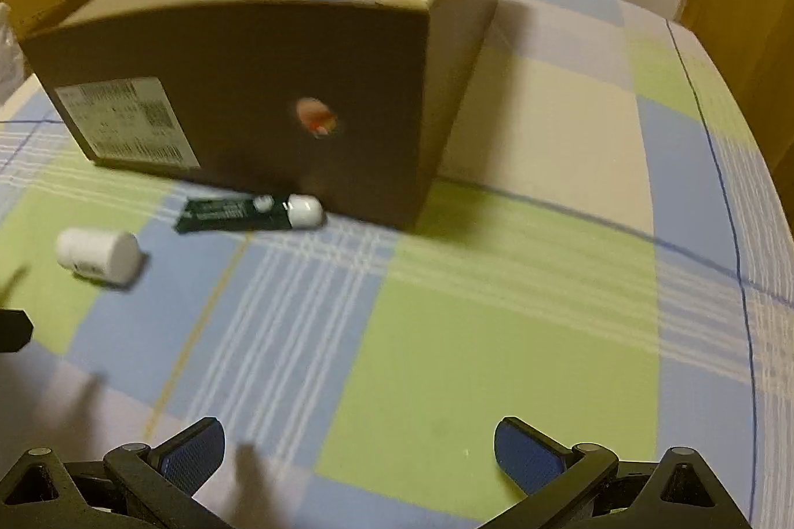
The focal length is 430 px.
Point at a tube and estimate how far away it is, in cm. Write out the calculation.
Position in the image: (252, 211)
Opposite edges: (249, 196), (250, 232)
Apparent size = sqrt((250 - 249)**2 + (232 - 196)**2) = 36 px
Actual size ~ 1.9 cm
Depth = focal length * actual size / apparent size = 430 * 1.9 / 36 = 22.7 cm
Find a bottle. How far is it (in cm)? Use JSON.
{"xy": [97, 257], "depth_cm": 18.8}
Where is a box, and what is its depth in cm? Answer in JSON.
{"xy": [252, 108], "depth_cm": 16.9}
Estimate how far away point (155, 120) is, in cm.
19.4
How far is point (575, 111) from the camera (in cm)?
25.8
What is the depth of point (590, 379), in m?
0.172
